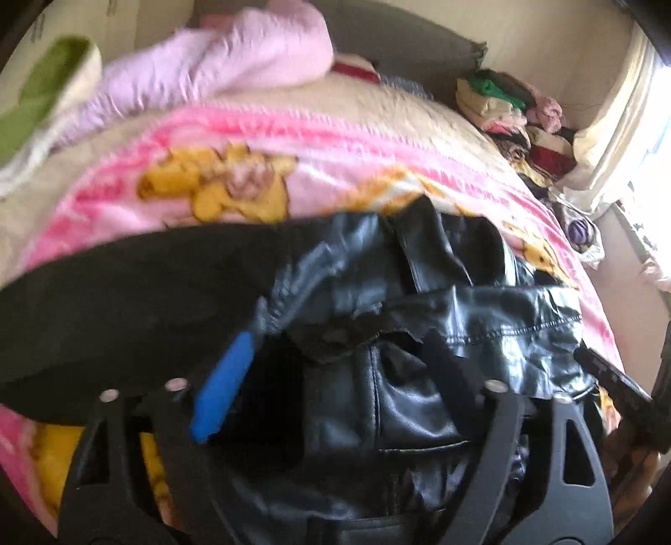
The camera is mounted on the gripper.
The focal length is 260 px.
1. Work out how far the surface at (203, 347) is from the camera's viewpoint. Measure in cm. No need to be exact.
14
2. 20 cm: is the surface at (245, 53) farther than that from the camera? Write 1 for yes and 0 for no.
1
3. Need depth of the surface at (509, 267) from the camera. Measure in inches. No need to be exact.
11
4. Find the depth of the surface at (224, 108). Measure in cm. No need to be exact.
45
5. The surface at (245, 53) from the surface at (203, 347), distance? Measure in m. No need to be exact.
0.72
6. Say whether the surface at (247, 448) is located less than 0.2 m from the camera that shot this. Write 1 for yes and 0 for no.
1
